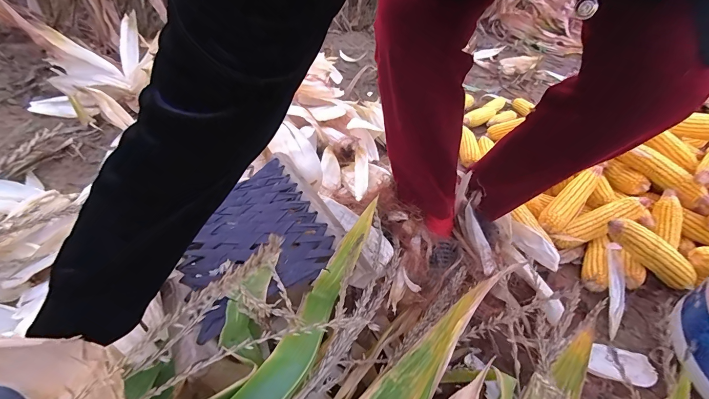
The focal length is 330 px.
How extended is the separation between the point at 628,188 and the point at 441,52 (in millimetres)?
669

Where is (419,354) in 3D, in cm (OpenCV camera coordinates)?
(7.2, 17.1, 36.0)

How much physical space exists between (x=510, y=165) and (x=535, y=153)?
0.04 meters

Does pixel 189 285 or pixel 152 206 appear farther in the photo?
pixel 189 285

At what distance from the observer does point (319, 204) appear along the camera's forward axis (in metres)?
0.45

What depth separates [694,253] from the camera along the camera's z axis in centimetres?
65.7

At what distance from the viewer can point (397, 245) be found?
0.50 meters

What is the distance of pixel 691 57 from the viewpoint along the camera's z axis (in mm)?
363

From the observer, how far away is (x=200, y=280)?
344 millimetres

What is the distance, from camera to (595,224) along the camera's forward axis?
70.5 centimetres

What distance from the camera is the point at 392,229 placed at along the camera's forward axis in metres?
0.52

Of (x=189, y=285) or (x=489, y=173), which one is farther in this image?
(x=489, y=173)

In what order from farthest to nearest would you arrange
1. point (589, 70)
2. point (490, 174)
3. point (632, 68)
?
1. point (490, 174)
2. point (589, 70)
3. point (632, 68)

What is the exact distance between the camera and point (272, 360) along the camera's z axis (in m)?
0.28

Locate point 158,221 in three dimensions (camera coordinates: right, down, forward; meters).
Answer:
(-0.151, 0.017, 0.250)

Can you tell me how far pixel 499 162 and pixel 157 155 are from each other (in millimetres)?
505

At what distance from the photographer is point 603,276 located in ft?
2.06

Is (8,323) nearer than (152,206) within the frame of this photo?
No

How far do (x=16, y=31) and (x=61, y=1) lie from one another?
309mm

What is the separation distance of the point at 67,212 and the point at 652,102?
796 mm

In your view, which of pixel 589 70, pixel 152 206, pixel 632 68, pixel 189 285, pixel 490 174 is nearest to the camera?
pixel 152 206

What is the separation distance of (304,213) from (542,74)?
199.8 cm

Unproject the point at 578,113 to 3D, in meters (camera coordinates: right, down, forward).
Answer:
(0.313, -0.120, 0.456)
